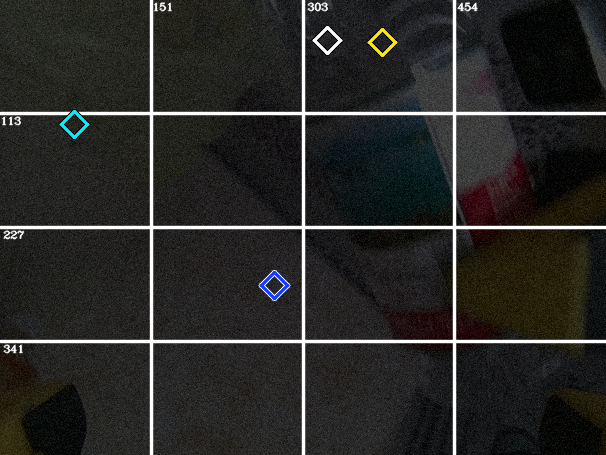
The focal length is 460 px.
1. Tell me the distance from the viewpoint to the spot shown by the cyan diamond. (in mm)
252
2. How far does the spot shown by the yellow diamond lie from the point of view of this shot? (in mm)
132
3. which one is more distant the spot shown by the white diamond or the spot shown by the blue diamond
spot shown by the blue diamond
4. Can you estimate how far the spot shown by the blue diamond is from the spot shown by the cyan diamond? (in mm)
401
